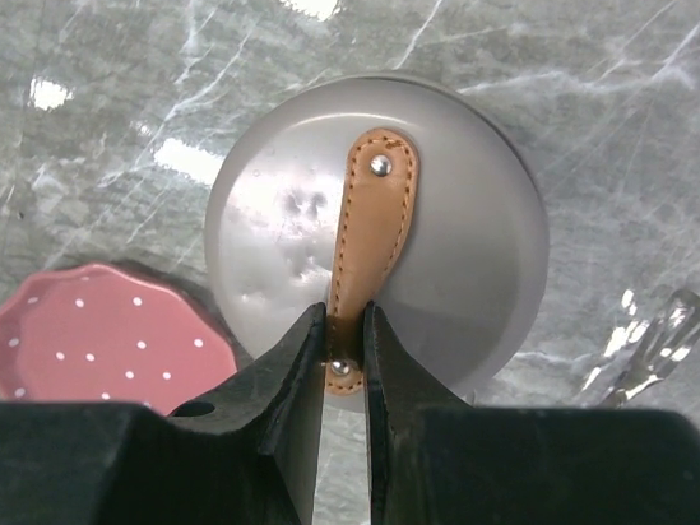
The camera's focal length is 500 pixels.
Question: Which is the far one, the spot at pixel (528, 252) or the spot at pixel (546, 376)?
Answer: the spot at pixel (546, 376)

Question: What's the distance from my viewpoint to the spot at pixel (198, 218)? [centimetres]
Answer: 33.5cm

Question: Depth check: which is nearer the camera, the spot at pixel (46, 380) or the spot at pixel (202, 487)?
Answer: the spot at pixel (202, 487)

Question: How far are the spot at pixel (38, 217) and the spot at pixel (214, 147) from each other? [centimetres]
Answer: 14.1cm

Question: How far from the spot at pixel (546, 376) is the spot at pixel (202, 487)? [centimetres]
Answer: 34.2cm

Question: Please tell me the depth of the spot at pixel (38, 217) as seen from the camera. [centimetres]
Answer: 34.9cm

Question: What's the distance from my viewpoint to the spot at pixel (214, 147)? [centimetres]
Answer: 31.6cm

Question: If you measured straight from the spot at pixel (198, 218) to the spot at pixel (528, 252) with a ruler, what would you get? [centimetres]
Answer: 24.7cm

